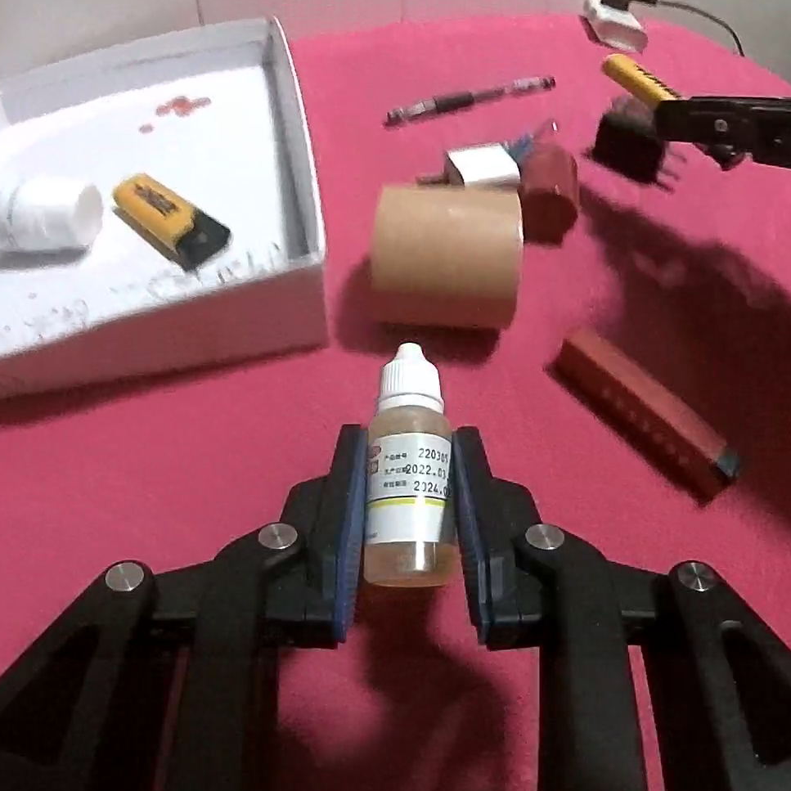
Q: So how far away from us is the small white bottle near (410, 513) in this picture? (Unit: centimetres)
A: It's about 10.0 centimetres away.
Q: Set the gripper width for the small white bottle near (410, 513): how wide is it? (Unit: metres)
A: Best guess: 0.018 metres.
